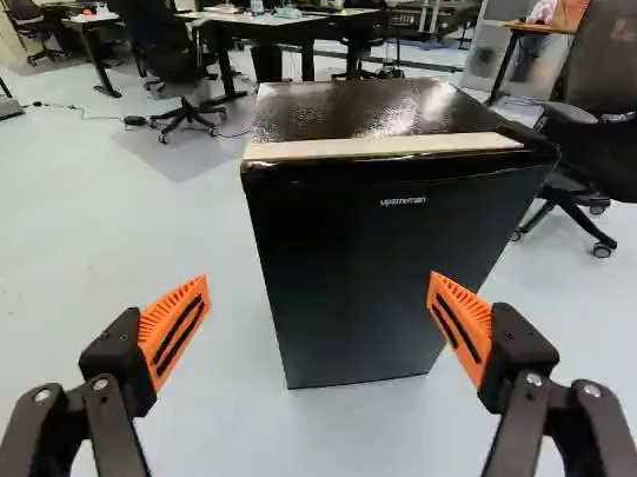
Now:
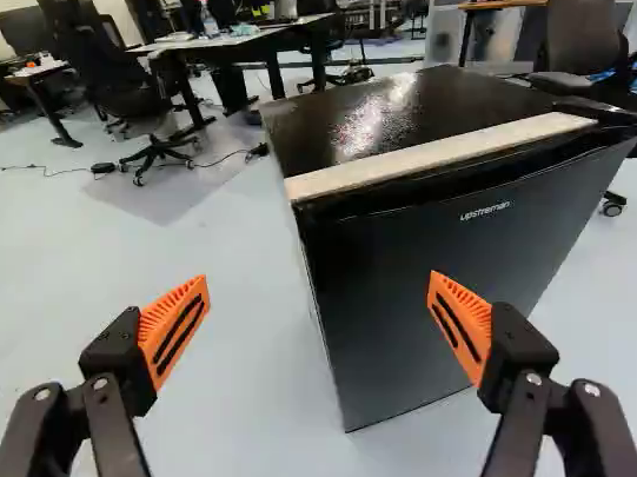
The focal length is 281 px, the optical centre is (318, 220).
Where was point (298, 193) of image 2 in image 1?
[251, 156]
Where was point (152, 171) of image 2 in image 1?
[177, 132]
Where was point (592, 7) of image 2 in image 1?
[623, 47]
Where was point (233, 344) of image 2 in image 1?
[211, 296]
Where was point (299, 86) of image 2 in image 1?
[333, 76]
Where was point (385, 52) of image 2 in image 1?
[427, 57]
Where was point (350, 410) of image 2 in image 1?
[293, 370]
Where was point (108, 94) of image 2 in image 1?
[152, 53]
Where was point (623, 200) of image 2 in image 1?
[614, 244]
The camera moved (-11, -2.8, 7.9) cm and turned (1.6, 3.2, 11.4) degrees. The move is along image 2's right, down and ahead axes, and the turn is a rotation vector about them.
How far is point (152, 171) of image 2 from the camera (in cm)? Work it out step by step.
Match in image 1: (177, 132)
Lens distortion: small
With the camera's turn undone = (177, 132) rotated by (-1.6, -3.2, -11.4) degrees = (144, 170)
Disparity in x = 144 − 152 = -8 px, too small to triangulate
Depth ≈ 228.6 cm
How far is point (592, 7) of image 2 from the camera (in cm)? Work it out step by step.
Match in image 1: (623, 47)
Lens distortion: too large to triangulate
Depth ≈ 110.2 cm
